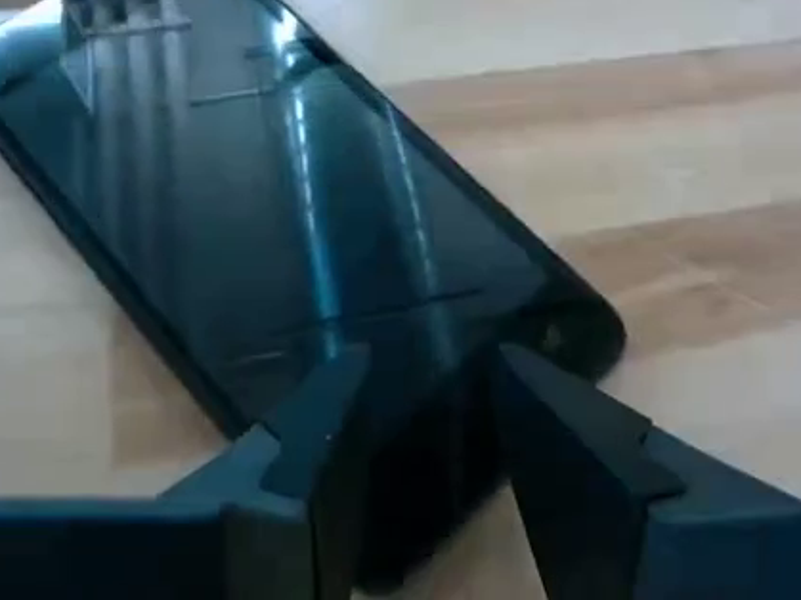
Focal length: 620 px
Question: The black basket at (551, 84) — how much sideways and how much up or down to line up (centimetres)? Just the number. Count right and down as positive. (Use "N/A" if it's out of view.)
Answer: N/A

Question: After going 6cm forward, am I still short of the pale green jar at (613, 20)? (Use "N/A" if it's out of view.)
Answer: N/A

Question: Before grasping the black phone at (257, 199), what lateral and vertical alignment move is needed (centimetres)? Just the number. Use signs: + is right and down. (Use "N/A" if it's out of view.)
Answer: -3.6, -2.2

